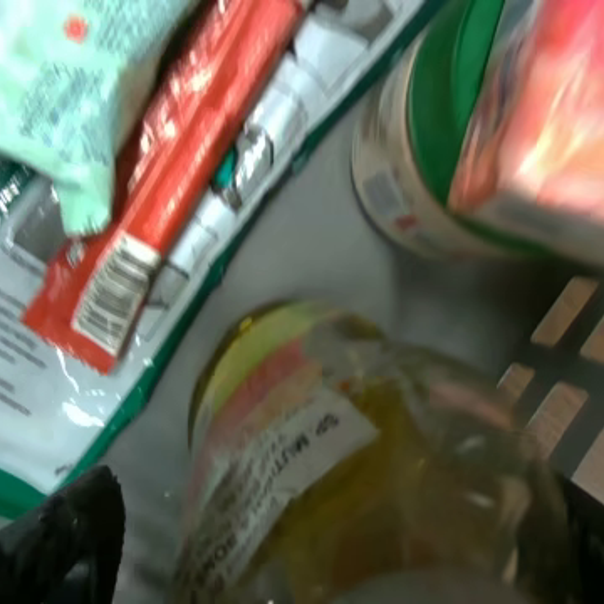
If the barcode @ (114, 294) must leave the photo by the nearest side, which way does it travel, right or left?
Left
Suppose a camera move to centre the barcode is too small. Which side of centre will the barcode still be on, right or left?
Left
